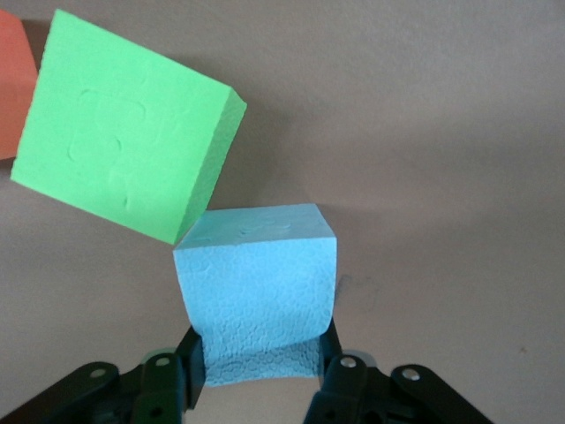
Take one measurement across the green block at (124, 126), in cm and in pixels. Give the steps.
Real size ≈ 5.8 cm
Edge pixels: (90, 211), (154, 52)
Size in pixels = sqrt((154 - 90)^2 + (211 - 52)^2) = 171 px
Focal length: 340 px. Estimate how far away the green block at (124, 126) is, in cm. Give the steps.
Depth = focal length * real size / size in pixels = 340 * 5.8 / 171 = 11.5 cm
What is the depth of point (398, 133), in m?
0.175
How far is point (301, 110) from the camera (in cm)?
17.2
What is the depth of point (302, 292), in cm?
13.2
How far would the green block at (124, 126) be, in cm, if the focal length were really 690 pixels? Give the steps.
Depth = focal length * real size / size in pixels = 690 * 5.8 / 171 = 23.4 cm
